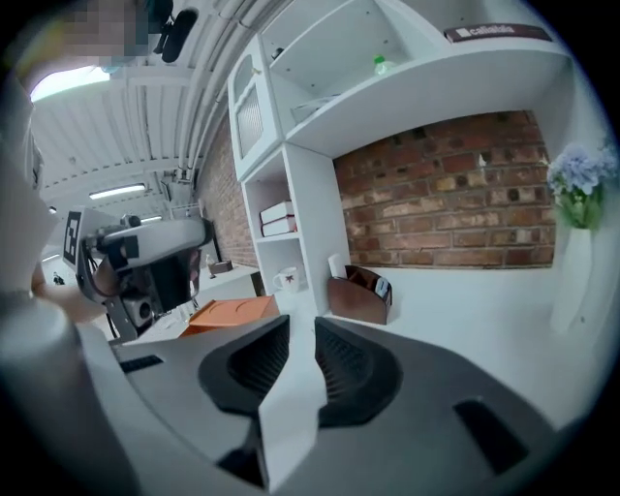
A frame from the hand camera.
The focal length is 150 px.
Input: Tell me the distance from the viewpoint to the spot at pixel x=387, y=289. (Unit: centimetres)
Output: 35.7 centimetres
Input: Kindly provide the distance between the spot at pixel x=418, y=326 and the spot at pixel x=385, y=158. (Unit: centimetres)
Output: 52.2 centimetres
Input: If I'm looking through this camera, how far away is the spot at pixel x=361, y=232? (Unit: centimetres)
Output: 56.4 centimetres
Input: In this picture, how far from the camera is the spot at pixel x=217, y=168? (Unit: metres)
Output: 1.607 metres
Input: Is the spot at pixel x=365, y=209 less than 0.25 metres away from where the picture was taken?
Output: No
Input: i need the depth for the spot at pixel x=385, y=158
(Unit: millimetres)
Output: 422 millimetres
